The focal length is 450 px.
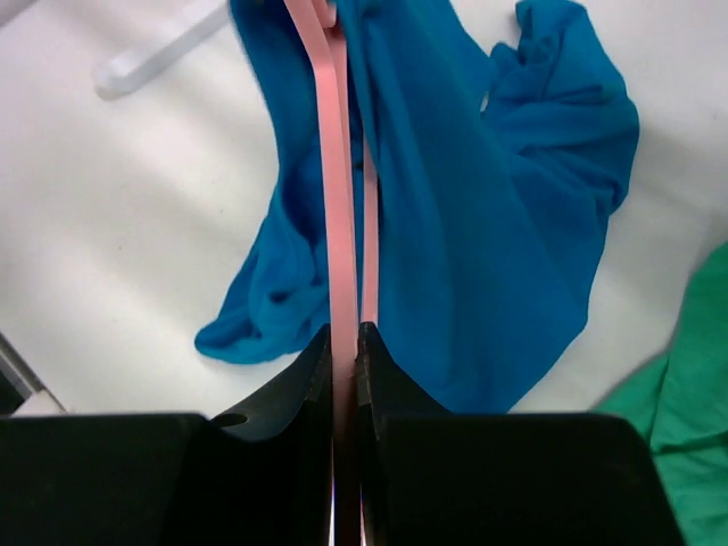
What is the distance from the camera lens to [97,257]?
0.391 meters

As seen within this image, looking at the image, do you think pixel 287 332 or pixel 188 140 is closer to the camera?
pixel 287 332

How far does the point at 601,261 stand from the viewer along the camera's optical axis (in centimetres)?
35.0

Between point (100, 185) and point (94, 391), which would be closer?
point (94, 391)

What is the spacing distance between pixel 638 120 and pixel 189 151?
0.398 meters

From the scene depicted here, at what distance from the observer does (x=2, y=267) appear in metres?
0.396

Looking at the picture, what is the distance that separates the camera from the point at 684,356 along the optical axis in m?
0.313

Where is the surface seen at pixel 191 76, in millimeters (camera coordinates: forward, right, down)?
(450, -176, -201)

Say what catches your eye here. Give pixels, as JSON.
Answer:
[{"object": "hanger", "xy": [336, 171]}, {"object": "t-shirt", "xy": [478, 205]}]

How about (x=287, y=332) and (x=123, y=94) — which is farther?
(x=123, y=94)

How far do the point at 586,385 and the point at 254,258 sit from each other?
0.269m

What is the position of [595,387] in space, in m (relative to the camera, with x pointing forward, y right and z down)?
(0.319, 0.164, 0.080)

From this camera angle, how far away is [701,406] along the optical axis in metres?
0.297

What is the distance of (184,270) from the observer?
379mm

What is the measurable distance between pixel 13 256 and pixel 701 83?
25.00 inches

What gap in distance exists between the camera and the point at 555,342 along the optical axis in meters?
0.322

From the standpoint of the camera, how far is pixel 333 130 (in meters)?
0.133

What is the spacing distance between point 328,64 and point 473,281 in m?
0.216
